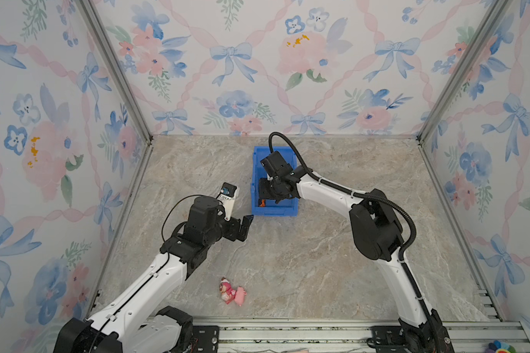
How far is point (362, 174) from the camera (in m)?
1.110
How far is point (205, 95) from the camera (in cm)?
110.7
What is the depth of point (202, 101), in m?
1.126
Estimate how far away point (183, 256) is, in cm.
58.2
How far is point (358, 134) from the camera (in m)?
1.260
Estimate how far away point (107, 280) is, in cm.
85.6
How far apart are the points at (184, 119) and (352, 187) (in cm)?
72.5
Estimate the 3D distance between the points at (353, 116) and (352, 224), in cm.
69.2
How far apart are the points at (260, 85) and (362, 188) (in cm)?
53.8
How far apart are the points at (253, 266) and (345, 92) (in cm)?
71.1
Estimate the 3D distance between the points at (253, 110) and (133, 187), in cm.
56.2
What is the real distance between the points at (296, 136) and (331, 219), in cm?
41.1
